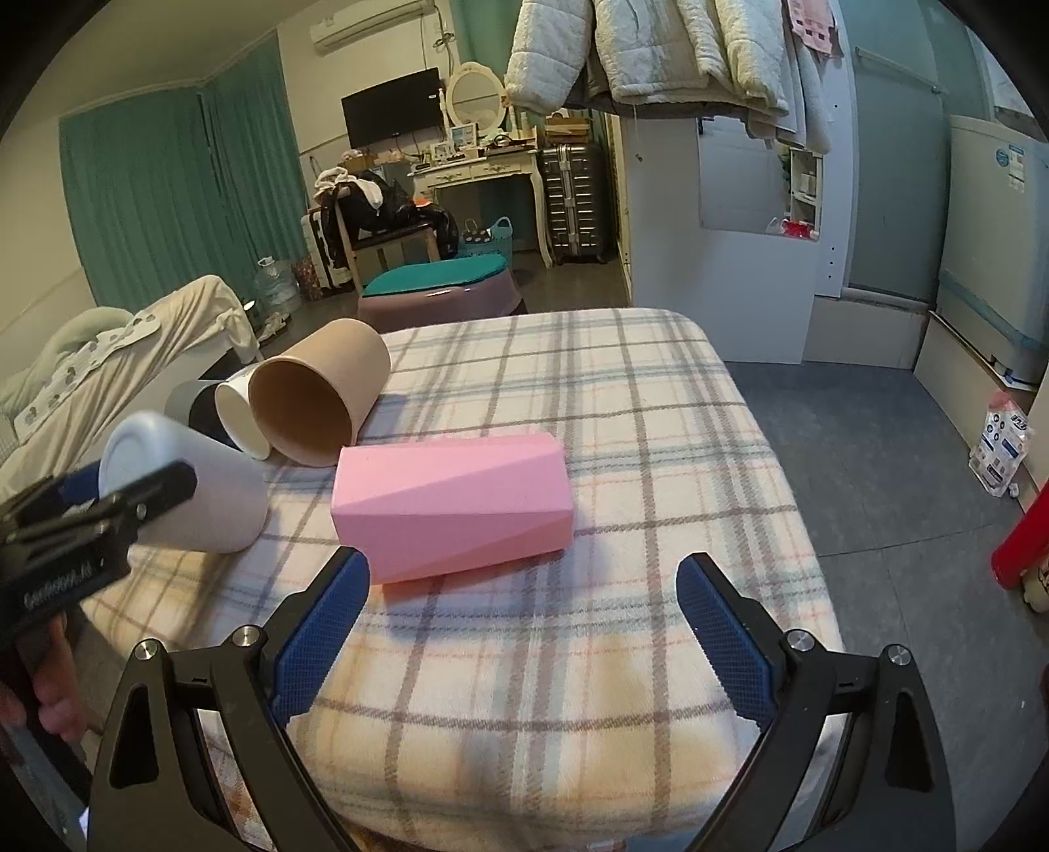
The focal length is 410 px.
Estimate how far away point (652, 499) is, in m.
0.201
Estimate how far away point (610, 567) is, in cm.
17.5
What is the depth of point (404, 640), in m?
0.158
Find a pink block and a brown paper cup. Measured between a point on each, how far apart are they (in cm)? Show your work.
Pink block: pixel (446, 504), depth ≈ 15.1 cm
Brown paper cup: pixel (311, 398), depth ≈ 29.9 cm
Offset across the image ≈ 15.7 cm
Depth offset = 29.9 − 15.1 = 14.8 cm
Total distance = √(offset across the image² + depth offset²) = √(15.7² + 14.8²) = 21.6 cm
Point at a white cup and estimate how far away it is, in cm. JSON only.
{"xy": [223, 516], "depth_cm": 17.6}
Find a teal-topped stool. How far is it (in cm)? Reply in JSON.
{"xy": [464, 288], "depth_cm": 68.3}
